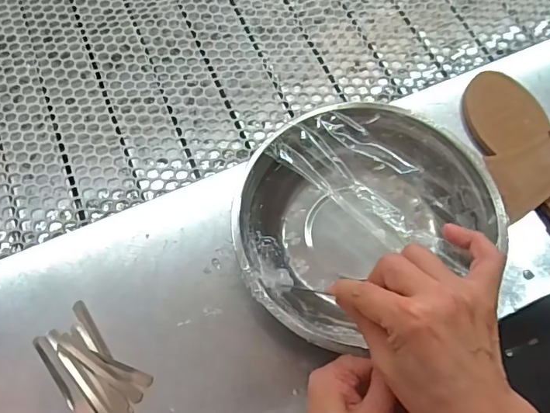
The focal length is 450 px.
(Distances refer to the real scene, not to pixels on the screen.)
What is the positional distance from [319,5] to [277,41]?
0.082m

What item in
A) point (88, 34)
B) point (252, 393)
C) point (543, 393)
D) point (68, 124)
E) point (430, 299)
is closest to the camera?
point (430, 299)

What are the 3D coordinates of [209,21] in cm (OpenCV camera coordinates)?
(-8.4, -23.9, 57.7)

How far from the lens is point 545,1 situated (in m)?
0.624

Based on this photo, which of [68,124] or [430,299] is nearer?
[430,299]

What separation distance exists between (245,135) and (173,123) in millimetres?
86

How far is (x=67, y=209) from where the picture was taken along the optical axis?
0.473 metres

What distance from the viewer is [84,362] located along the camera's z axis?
0.383m

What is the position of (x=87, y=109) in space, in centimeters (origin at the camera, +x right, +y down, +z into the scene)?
(-22.3, -11.6, 52.1)

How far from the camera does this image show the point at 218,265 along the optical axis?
1.409ft

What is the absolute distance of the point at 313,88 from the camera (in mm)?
553

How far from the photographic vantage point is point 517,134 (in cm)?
49.2

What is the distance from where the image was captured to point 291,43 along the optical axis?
0.574 m

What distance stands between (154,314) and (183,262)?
0.055 meters

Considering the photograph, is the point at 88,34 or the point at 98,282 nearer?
the point at 98,282

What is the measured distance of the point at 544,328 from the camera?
3.848 feet

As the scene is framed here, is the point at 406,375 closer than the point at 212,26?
Yes

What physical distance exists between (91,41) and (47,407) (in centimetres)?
42.5

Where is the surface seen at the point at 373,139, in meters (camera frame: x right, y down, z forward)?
(0.090, -0.062, 0.422)

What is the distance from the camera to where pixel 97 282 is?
1.360 feet

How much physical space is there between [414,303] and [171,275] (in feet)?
0.767

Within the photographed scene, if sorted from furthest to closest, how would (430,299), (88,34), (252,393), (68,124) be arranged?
(88,34), (68,124), (252,393), (430,299)

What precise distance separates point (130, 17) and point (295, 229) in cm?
36.6
